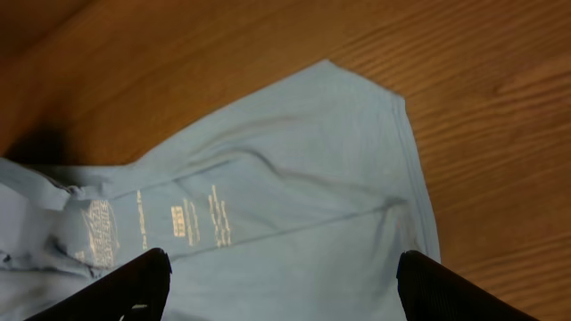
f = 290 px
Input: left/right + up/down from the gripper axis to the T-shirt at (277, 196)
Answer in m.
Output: 0.009 meters left / 0.123 meters down
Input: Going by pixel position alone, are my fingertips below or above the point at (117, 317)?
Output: Above
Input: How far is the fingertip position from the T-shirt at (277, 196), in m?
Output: Around 0.271 meters
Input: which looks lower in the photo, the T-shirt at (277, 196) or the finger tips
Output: The finger tips
